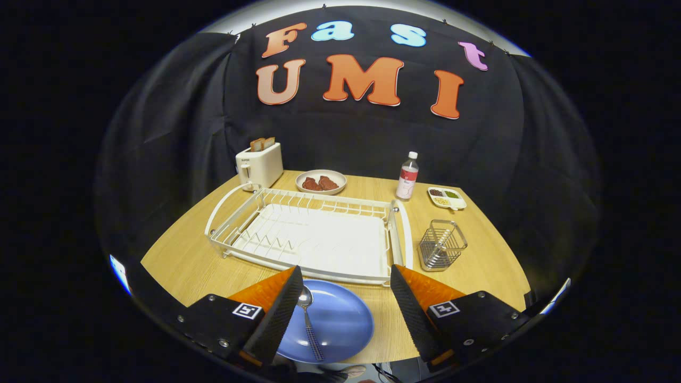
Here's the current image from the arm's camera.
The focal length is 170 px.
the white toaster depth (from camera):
519 mm.
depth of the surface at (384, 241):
392 mm.
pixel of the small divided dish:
(447, 197)
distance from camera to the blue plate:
203 mm.
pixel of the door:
No door in this image.
